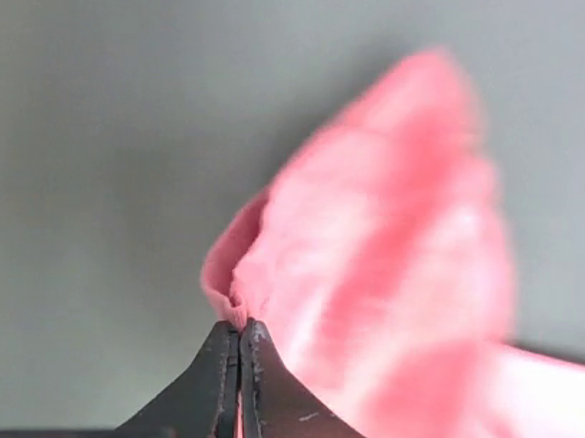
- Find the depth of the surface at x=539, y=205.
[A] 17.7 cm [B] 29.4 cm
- B
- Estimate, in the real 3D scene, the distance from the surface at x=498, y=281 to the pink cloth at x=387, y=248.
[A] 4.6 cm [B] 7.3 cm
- B
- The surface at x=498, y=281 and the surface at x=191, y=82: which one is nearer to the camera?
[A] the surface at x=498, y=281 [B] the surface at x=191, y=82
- B
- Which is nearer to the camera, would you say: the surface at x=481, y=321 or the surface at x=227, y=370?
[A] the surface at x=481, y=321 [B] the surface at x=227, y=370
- B
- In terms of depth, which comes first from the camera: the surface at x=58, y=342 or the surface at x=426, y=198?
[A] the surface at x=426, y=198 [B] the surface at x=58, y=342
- B
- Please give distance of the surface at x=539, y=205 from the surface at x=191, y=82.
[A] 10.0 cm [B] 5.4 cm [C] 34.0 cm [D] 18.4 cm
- D
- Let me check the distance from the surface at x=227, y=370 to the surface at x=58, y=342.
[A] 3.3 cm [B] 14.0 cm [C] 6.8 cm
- B
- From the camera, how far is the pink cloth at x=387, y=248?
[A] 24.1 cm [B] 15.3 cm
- A
